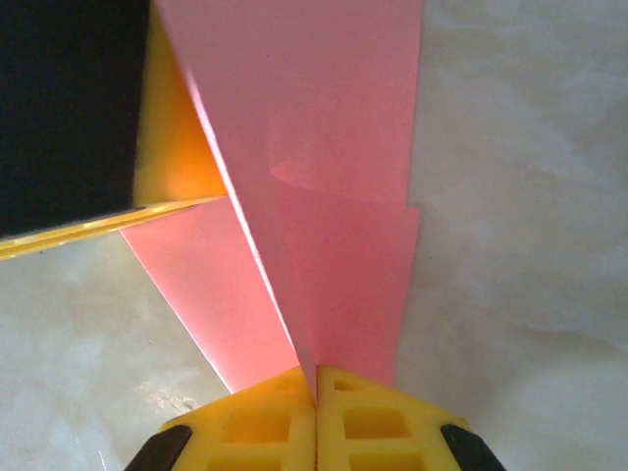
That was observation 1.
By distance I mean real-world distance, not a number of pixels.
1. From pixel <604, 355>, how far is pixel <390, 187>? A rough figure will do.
approx. 6 centimeters
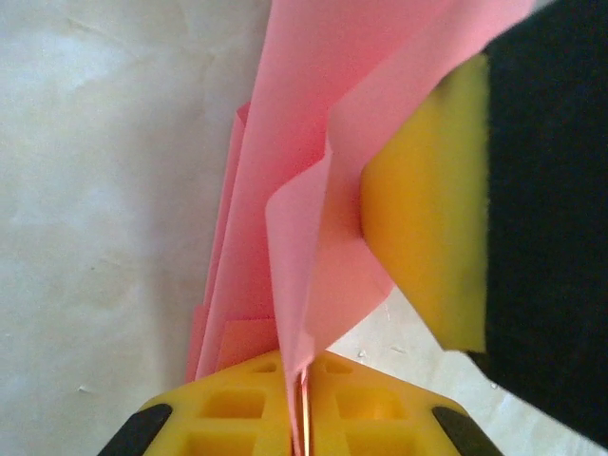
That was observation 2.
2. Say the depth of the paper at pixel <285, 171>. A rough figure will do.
approx. 9 centimeters
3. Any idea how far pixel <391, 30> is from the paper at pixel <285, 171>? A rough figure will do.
approx. 5 centimeters
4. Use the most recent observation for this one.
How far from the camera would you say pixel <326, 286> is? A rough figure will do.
approx. 8 centimeters
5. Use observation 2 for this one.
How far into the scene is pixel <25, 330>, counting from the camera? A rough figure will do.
approx. 7 centimeters
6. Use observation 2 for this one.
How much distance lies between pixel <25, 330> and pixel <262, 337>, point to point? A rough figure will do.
approx. 5 centimeters
